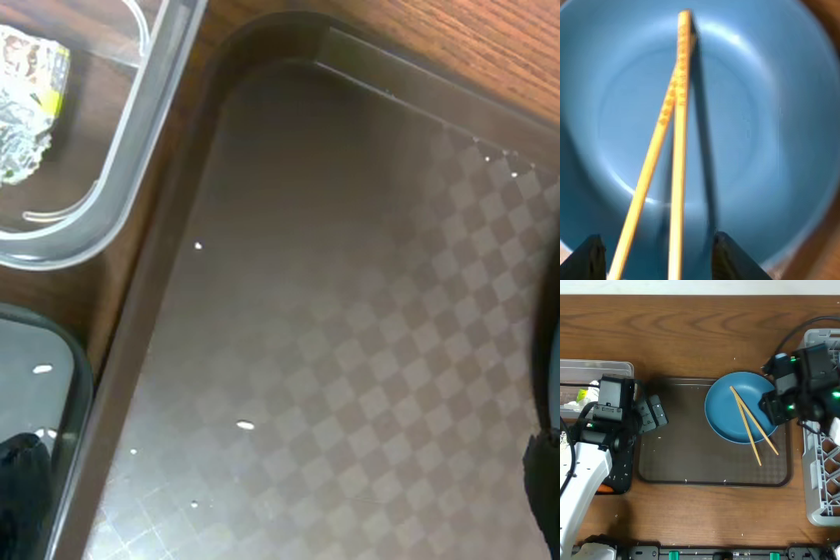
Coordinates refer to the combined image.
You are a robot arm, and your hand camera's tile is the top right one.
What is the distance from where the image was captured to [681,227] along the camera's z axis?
19.5 centimetres

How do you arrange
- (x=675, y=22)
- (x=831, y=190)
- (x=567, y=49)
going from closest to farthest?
(x=831, y=190) < (x=567, y=49) < (x=675, y=22)

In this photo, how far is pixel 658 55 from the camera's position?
0.798 ft

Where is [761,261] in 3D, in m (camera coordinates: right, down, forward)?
(0.033, 0.067, 0.189)

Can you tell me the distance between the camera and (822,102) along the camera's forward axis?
20.2cm

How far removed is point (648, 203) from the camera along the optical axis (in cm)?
23.9

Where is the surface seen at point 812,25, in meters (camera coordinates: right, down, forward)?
(0.061, -0.063, 0.193)

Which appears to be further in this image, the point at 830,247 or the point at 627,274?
the point at 830,247

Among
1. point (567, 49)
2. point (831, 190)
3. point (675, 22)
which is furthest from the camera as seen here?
point (675, 22)

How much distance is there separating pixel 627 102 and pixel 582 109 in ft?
0.113

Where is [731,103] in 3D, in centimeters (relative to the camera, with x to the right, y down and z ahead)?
(2.1, -2.5, 24.0)

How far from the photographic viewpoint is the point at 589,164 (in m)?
0.241

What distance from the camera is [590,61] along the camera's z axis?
0.233 m

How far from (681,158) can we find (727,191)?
4.8 cm

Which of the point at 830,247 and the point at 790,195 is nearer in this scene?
the point at 790,195

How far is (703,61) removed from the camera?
9.51 inches

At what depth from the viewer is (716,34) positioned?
237 mm

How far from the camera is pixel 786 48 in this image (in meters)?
0.214

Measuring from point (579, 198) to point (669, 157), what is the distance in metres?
0.071

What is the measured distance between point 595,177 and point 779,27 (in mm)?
162

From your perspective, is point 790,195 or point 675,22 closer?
point 790,195

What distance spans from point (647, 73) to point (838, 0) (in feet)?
0.470

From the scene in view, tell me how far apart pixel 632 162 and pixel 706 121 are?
0.063 m
